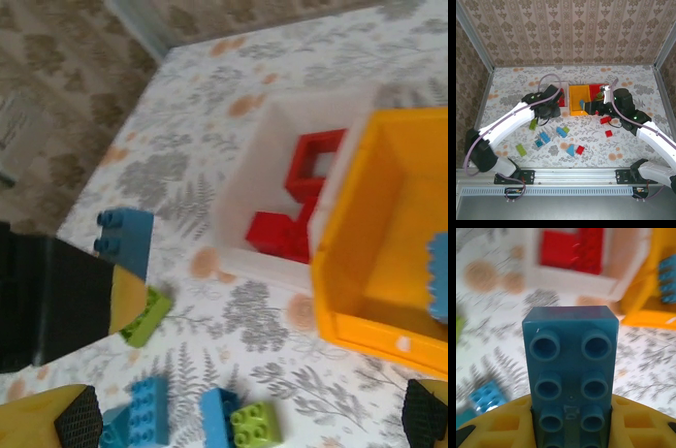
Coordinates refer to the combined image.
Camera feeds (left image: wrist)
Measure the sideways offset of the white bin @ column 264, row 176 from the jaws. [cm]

2.0 centimetres right to line up with the white bin @ column 264, row 176.

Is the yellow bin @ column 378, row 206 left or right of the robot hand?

Easy: right.

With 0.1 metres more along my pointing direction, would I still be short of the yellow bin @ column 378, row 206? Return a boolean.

True

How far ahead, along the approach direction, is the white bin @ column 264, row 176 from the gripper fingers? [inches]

About 13.0 inches.

